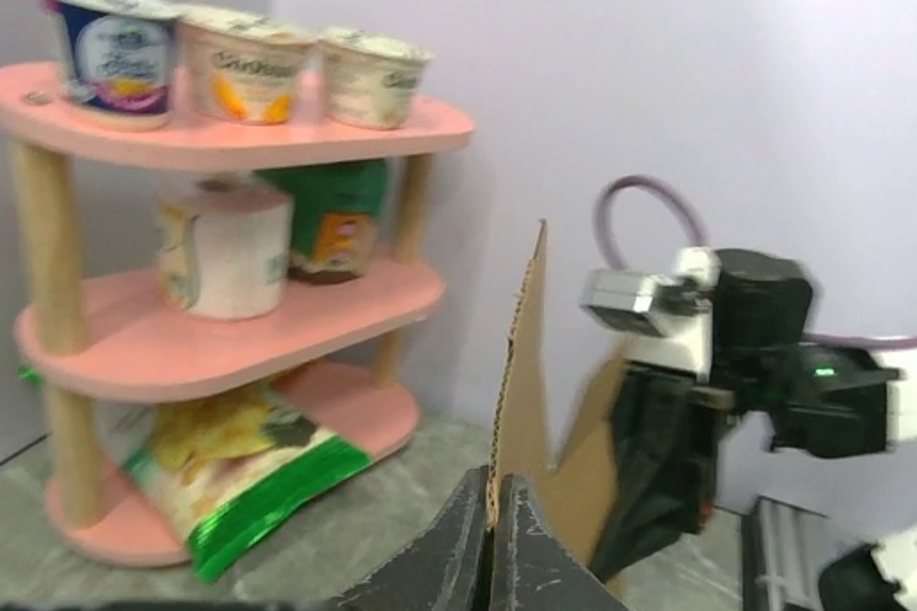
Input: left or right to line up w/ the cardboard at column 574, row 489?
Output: right
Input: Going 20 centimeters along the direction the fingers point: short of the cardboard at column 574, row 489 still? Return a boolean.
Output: false
